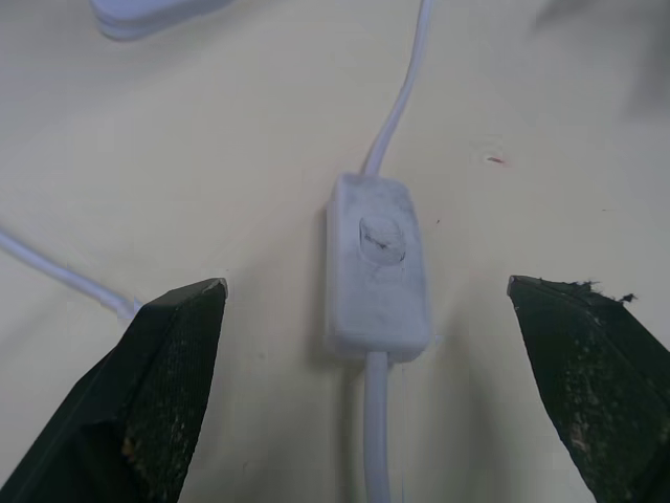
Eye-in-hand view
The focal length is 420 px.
distance camera to the spot at x=314, y=387: 113 millimeters
the spot at x=164, y=255 z distance from camera: 130 millimeters
d(the spot at x=399, y=157, the spot at x=169, y=370): 123 millimeters
